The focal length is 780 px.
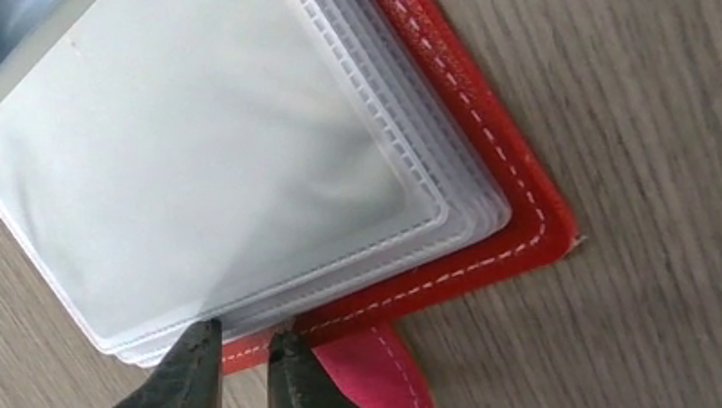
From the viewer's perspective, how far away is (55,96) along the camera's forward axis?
5.05 inches

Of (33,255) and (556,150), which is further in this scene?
(33,255)

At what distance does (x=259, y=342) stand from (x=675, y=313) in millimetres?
70

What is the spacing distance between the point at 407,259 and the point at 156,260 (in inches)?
1.92

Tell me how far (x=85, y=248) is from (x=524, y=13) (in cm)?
9.0

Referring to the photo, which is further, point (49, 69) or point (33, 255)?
point (33, 255)

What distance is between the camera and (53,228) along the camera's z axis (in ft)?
0.478

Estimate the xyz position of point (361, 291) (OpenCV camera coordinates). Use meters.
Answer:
(0.000, 0.015, 0.131)

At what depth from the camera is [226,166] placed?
118mm

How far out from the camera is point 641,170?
10.8 centimetres

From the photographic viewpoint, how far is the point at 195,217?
127 mm

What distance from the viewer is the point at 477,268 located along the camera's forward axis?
4.77 inches

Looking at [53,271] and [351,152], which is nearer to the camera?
[351,152]

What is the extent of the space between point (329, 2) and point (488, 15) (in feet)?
0.070

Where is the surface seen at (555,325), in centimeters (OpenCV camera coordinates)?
(3.0, 1.9, 12.6)

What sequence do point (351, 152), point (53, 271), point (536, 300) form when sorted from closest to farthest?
point (351, 152), point (536, 300), point (53, 271)

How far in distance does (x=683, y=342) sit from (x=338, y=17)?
2.68 inches

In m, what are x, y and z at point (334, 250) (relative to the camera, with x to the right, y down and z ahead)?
(-0.004, 0.007, 0.118)

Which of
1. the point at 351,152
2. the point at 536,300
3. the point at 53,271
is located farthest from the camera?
the point at 53,271

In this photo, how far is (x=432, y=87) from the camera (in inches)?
4.31

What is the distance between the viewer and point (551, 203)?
11.1cm

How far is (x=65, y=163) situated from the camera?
0.443 ft
